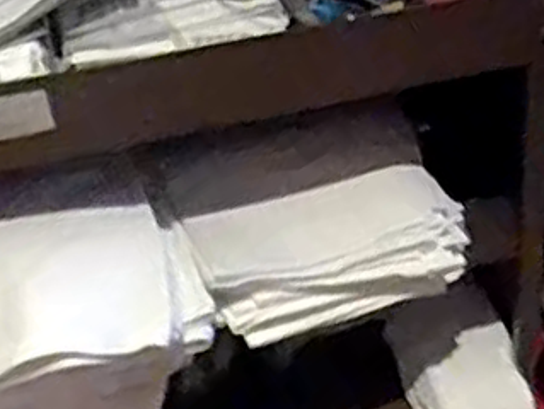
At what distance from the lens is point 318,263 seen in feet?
3.45

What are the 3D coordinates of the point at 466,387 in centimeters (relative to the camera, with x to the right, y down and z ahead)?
(24.7, 23.3, 121.5)

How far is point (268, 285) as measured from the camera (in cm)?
103.7

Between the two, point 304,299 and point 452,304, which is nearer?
point 304,299

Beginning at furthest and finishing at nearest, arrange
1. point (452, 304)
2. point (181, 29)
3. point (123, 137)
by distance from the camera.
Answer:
point (452, 304) → point (181, 29) → point (123, 137)

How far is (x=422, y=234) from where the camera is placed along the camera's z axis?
106.3 cm

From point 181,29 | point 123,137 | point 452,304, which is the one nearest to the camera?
point 123,137

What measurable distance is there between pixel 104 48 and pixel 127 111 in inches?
4.33

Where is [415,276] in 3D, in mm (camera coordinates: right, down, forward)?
(157, 80, 1052)

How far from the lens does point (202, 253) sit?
1040mm

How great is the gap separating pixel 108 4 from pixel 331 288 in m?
0.39

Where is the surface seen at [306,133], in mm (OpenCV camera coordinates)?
(39, -80, 1094)

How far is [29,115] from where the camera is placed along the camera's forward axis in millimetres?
882

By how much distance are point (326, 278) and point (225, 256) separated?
0.11m

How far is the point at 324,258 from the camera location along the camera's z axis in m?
1.05

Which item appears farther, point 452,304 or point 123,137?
point 452,304

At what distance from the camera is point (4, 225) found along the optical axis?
91.4 cm

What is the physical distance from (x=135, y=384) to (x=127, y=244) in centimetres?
17.2

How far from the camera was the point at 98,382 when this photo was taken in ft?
3.44

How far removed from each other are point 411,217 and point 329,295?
0.13 m

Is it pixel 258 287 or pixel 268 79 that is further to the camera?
pixel 258 287

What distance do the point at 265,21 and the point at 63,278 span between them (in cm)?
33.9

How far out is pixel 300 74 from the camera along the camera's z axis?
92.9 centimetres
